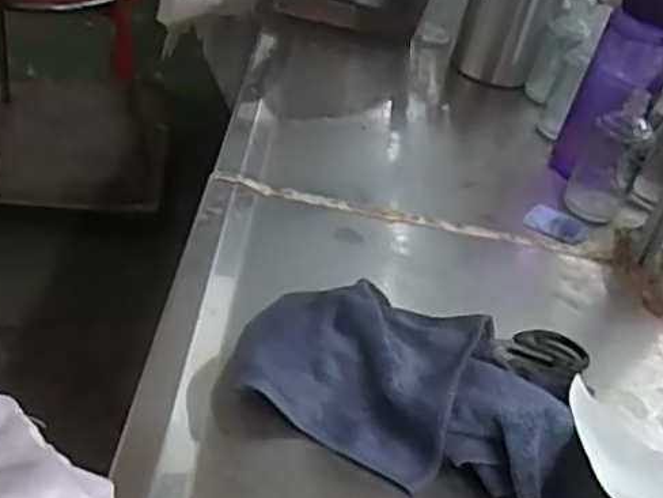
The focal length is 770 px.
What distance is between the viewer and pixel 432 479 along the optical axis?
1.524ft

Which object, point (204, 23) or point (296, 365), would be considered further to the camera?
point (204, 23)

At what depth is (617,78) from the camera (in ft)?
2.389

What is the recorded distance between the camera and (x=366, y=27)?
103.4 cm

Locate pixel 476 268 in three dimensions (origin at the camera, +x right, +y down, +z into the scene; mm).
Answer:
(124, 16, 683)

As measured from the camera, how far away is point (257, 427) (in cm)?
48.0

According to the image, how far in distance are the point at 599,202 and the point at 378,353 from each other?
1.273ft

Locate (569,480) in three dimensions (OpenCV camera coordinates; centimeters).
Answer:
(13.3, 12.9, 45.4)

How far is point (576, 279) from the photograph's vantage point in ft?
2.251

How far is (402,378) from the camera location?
0.470m

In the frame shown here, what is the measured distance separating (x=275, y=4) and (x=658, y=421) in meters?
0.701

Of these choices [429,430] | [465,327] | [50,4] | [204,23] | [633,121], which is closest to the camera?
[429,430]

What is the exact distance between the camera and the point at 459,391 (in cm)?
45.3

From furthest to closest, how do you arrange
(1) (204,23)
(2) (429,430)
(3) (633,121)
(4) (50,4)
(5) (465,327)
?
(1) (204,23), (4) (50,4), (3) (633,121), (5) (465,327), (2) (429,430)

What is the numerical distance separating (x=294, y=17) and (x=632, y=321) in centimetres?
60.0

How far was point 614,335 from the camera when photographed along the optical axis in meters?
0.654

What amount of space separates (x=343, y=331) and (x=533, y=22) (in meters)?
0.599

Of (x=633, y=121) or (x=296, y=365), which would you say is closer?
(x=296, y=365)

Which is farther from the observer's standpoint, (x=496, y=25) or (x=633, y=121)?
(x=496, y=25)

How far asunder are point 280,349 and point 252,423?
4.9cm

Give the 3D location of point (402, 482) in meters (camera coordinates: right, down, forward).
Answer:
(0.041, 0.136, 0.465)

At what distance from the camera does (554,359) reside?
1.892ft

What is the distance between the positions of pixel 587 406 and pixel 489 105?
0.565 metres
